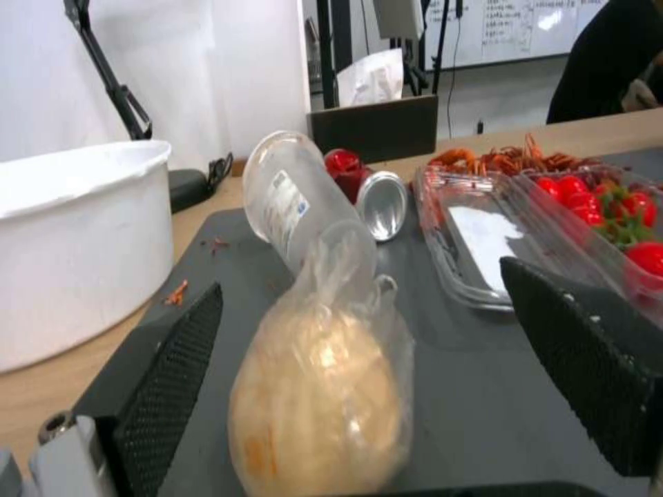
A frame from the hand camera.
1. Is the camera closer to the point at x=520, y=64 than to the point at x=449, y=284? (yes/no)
No.
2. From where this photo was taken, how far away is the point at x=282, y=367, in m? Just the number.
0.127
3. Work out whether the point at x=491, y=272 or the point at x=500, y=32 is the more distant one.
point at x=500, y=32
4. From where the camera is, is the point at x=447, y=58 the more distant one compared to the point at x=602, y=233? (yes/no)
Yes.
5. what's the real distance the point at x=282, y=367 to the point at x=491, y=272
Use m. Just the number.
0.172
